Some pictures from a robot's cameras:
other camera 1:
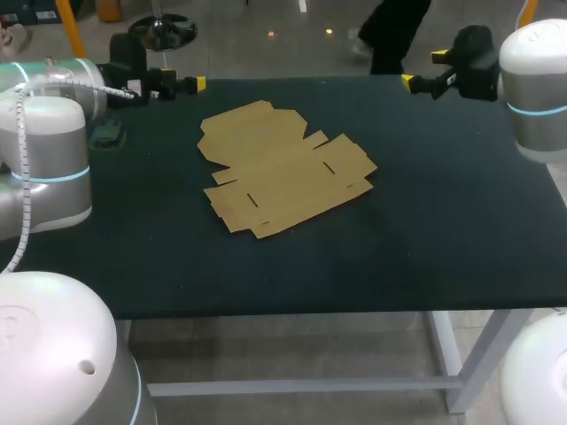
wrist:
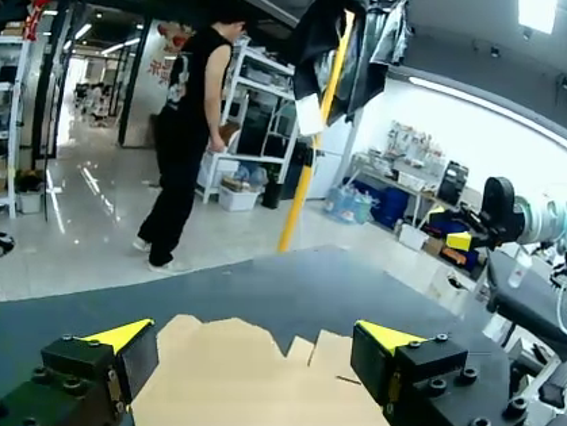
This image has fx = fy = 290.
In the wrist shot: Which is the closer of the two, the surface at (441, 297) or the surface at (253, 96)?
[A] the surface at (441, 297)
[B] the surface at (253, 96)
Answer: A
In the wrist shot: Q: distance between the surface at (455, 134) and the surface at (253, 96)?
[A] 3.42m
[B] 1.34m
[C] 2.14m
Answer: A
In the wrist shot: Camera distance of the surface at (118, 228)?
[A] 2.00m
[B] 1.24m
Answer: A
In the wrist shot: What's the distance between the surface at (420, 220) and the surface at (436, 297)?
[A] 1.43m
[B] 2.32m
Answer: B
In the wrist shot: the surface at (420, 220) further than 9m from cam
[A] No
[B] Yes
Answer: A
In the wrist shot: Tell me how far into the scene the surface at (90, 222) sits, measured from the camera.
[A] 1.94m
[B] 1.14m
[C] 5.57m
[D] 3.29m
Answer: A
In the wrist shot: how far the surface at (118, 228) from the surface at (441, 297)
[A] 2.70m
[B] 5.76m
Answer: A
